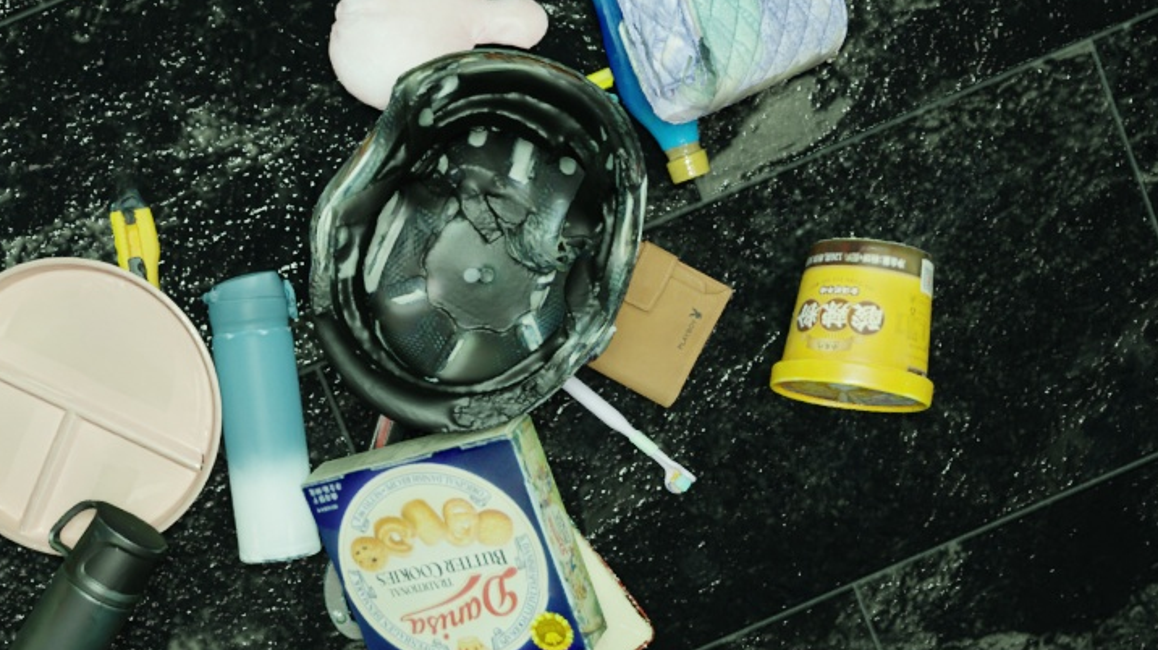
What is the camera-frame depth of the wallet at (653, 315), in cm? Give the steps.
Opposite edges: (690, 266), (625, 387)
Real size parallel to the image plane ≈ 10.8 cm
Size in pixels = √((690 - 625)² + (387 - 266)²) = 137 px
Focal length ≈ 1480 px
Depth = focal length · real size / size in pixels = 1480 · 10.8 / 137 = 116.7 cm
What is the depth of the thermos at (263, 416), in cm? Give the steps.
Opposite edges: (248, 273), (287, 562)
Real size parallel to the image plane ≈ 22.4 cm
Size in pixels = √((287 - 248)² + (562 - 273)²) = 292 px
Depth = focal length · real size / size in pixels = 1480 · 22.4 / 292 = 113.5 cm
